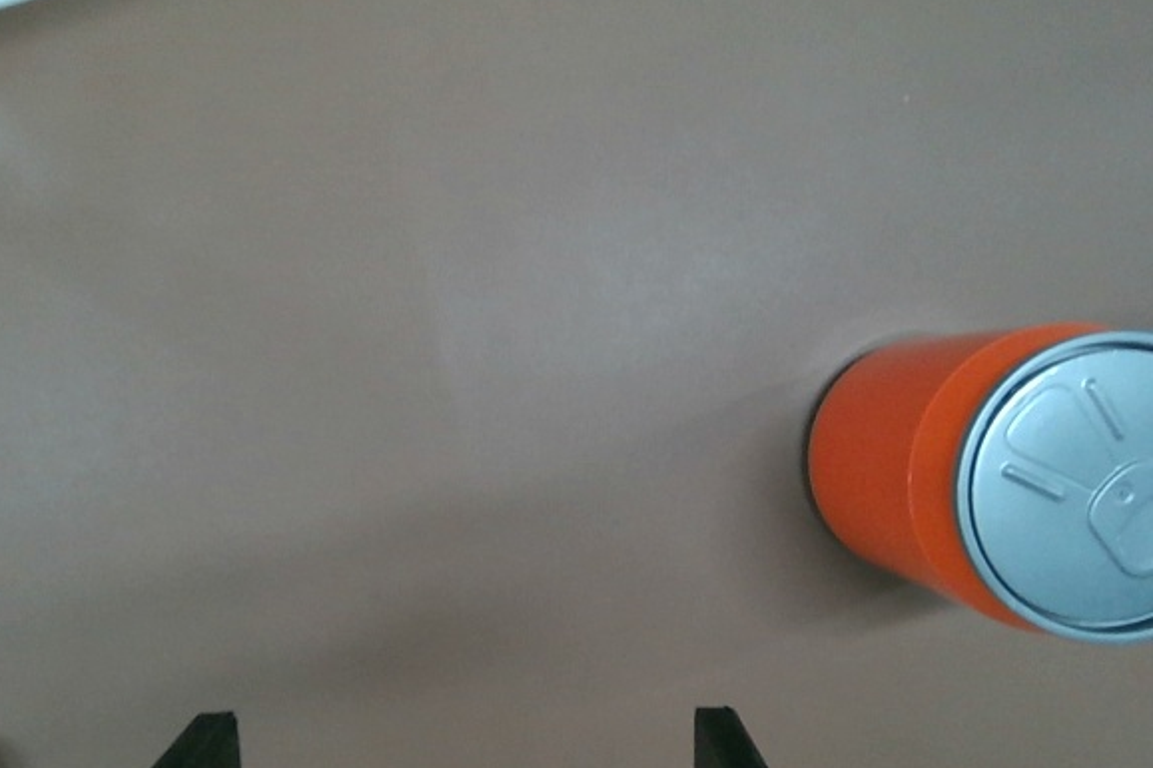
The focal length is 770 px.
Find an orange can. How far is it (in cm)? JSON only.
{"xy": [982, 461], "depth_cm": 40.3}
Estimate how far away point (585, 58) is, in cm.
58.3
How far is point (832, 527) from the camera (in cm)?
58.5
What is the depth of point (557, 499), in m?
0.613
